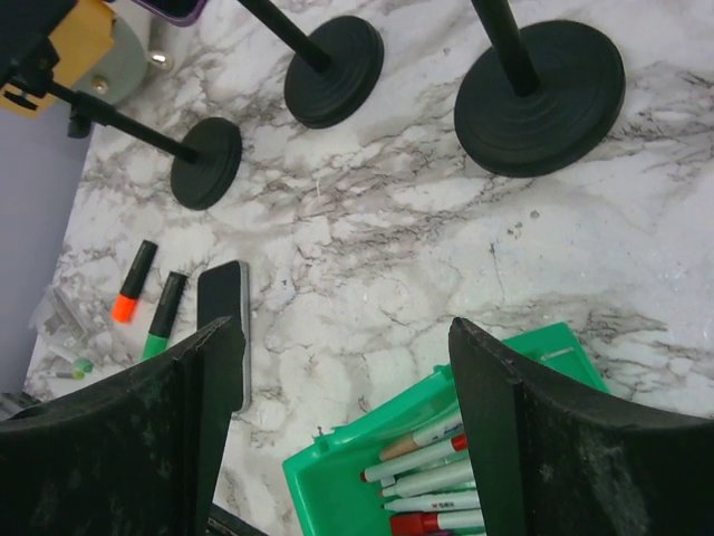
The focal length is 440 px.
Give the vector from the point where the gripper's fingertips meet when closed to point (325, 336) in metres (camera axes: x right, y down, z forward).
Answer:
(-0.024, 0.035, 0.219)

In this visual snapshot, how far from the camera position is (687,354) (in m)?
0.231

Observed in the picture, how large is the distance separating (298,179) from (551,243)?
0.246 metres

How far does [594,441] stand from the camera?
5.6cm

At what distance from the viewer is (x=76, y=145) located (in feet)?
2.513

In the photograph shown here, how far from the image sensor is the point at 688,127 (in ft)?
0.832

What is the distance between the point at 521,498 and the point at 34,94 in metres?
0.455

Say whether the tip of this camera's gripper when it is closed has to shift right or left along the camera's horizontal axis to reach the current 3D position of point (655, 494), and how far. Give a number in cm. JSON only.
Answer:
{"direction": "right", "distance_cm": 4.0}

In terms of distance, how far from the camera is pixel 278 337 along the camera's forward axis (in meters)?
0.398

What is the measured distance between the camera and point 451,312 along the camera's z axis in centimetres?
31.1

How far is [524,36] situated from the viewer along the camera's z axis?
0.307 meters

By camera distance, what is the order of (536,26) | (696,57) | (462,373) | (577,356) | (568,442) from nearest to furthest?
(568,442) → (462,373) → (577,356) → (696,57) → (536,26)

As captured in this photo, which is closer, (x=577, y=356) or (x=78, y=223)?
(x=577, y=356)

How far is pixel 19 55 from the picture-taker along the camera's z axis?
324 mm

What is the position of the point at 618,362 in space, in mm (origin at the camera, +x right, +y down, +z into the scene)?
(148, 52, 248)

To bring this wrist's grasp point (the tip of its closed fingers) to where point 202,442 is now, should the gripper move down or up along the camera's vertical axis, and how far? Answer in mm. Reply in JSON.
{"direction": "down", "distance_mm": 25}

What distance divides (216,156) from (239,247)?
111mm

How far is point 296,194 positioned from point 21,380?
637 mm

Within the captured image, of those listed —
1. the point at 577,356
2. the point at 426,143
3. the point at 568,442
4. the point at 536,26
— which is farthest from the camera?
the point at 426,143

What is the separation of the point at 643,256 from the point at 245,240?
347mm

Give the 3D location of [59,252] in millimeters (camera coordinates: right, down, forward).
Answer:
(-525, -32, 756)

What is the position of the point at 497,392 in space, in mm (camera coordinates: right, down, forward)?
(30, 27, 97)

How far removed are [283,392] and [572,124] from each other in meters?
0.302

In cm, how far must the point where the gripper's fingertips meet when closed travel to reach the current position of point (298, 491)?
15.4

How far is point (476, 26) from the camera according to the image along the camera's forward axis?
1.151 ft

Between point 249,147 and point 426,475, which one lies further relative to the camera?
point 249,147
